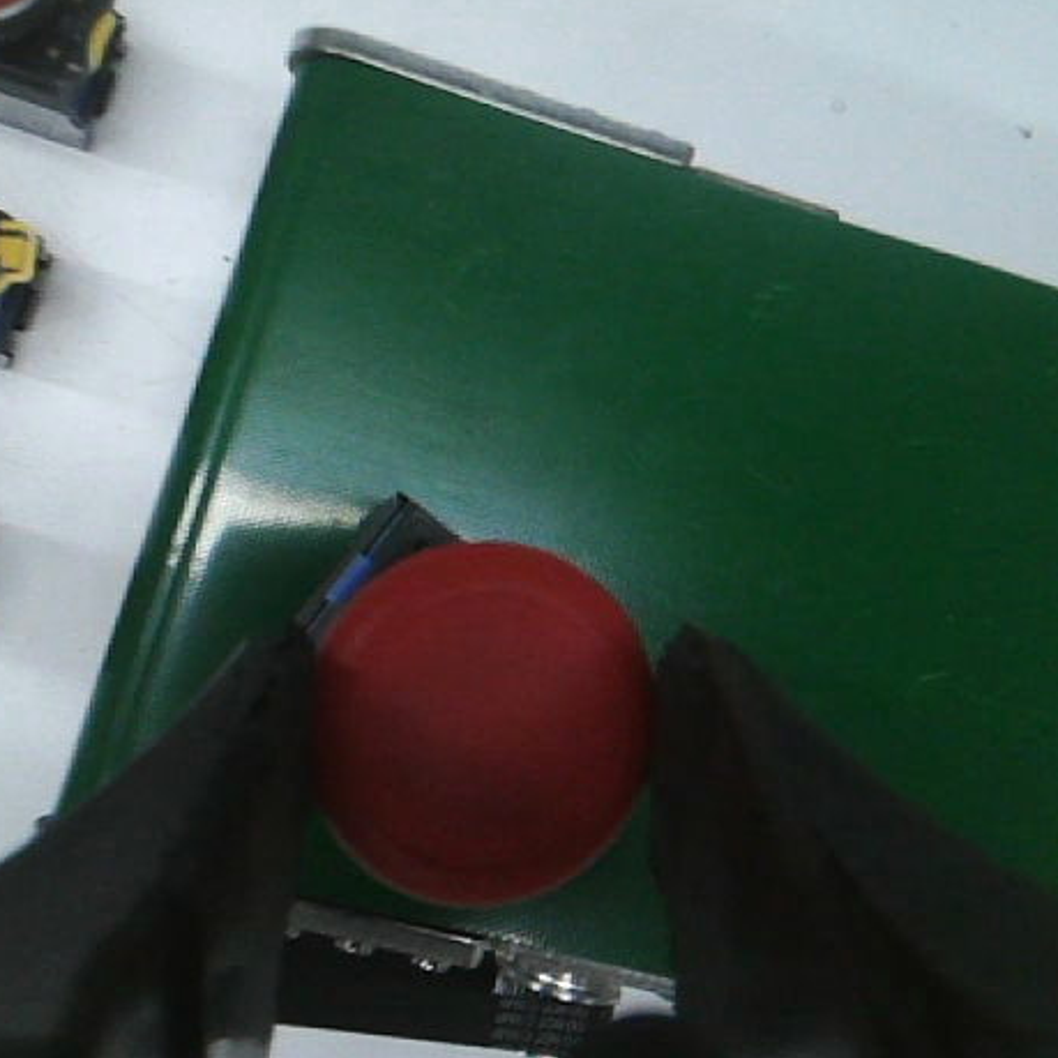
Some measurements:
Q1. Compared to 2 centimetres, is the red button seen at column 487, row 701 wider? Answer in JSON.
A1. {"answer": true}

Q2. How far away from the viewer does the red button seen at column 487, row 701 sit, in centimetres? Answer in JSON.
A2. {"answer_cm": 12}

